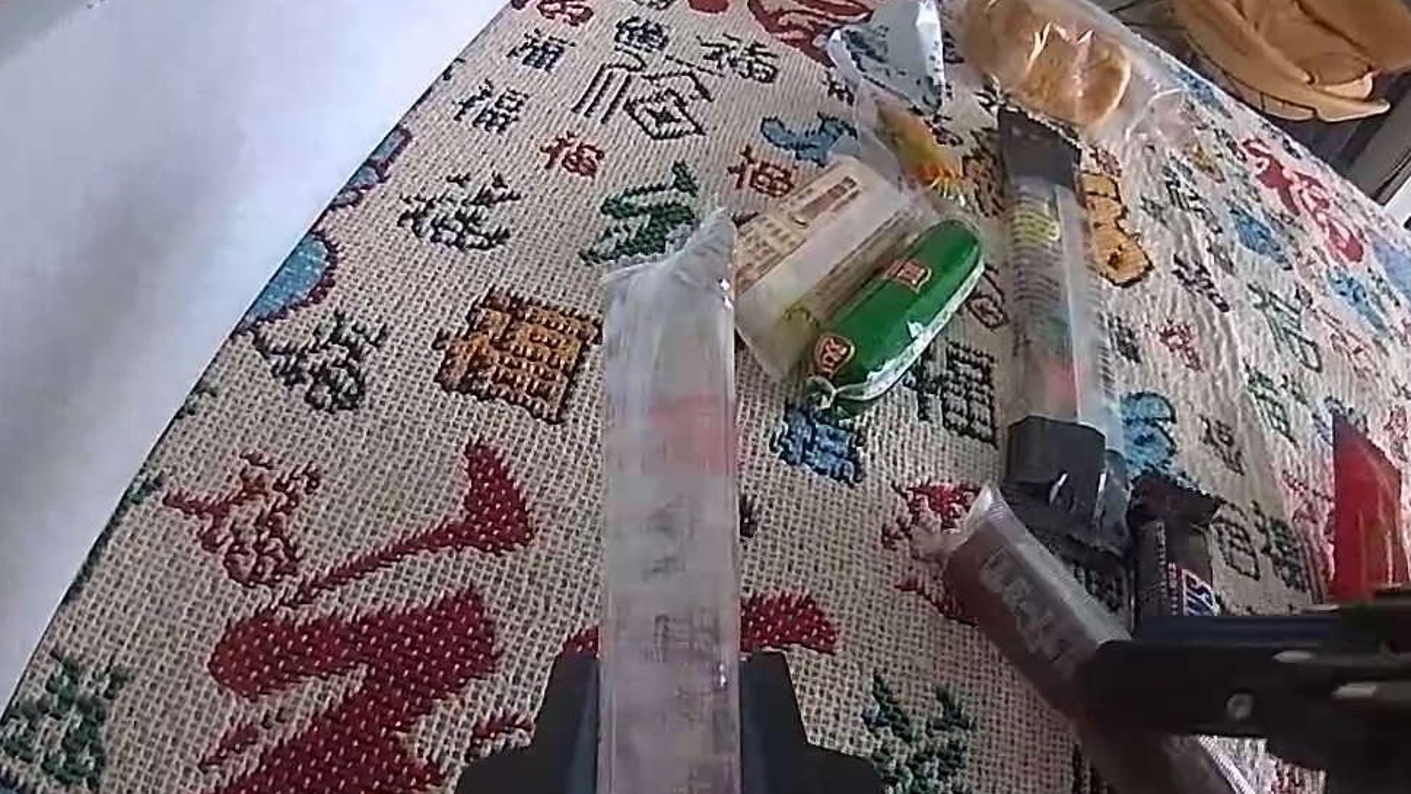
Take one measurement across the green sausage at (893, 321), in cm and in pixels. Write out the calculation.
True size ≈ 2.2 cm
Endpoints: (860, 290), (924, 350)
Size in the image = √((924 − 860)² + (350 − 290)²) = 88 px
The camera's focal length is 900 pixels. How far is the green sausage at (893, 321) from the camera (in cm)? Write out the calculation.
Depth = focal length × true size / size in the image = 900 × 2.2 / 88 = 22.5 cm
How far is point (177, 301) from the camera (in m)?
0.151
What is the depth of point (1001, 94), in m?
0.379
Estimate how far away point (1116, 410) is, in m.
0.245
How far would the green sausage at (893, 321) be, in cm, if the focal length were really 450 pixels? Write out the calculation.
Depth = focal length × true size / size in the image = 450 × 2.2 / 88 = 11.3 cm
